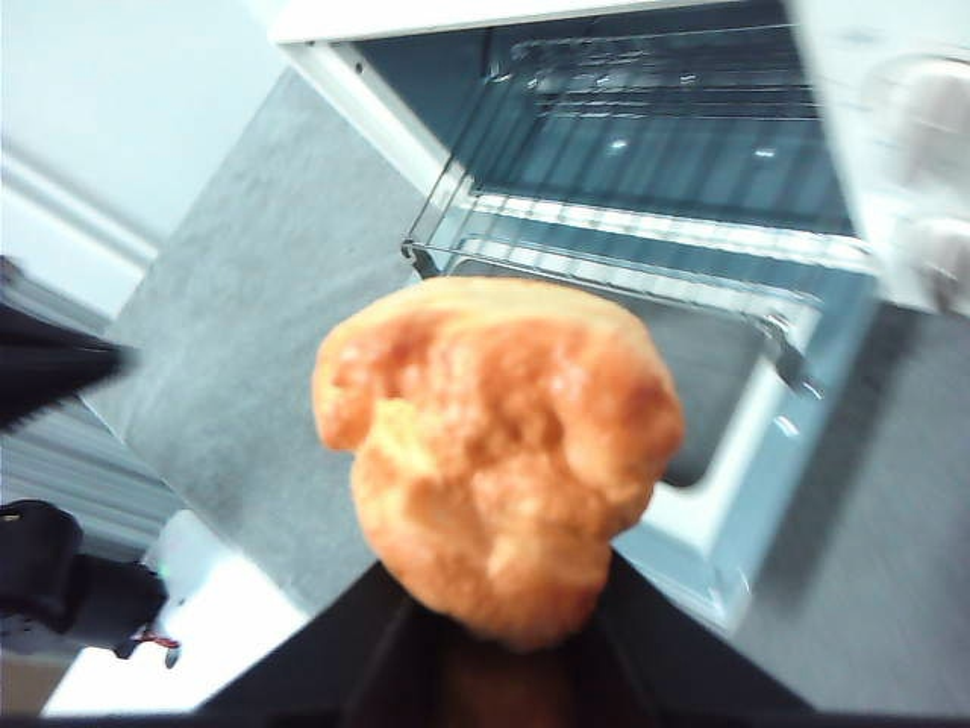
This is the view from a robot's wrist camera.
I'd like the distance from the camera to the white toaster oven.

Roughly 0.389 metres.

